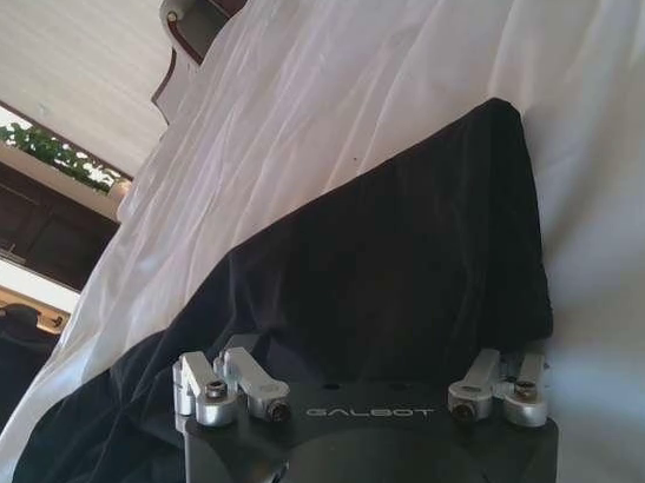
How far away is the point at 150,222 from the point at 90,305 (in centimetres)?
16.0

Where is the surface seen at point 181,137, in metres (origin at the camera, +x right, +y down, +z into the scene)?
(-0.299, -0.221, 0.977)

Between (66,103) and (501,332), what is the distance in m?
4.622

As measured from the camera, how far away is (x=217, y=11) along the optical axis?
2.929m

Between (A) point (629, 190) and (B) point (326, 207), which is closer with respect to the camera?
(A) point (629, 190)

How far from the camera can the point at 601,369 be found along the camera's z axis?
0.421ft

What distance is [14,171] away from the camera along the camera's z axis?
15.218 ft

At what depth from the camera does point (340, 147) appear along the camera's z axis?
333 millimetres

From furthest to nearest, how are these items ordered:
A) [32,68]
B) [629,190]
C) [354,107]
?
[32,68], [354,107], [629,190]

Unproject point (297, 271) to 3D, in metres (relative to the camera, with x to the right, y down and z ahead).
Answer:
(-0.013, 0.016, 0.241)

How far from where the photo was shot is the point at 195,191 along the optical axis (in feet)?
1.945

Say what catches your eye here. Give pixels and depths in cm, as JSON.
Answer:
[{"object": "fabric", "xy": [408, 269], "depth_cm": 19.8}]

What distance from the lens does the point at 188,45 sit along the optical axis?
282.1 cm

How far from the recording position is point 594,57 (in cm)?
17.9

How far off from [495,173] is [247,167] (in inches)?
12.69

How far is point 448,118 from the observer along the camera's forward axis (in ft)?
0.808

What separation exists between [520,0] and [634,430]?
223mm

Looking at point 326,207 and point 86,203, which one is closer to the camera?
point 326,207
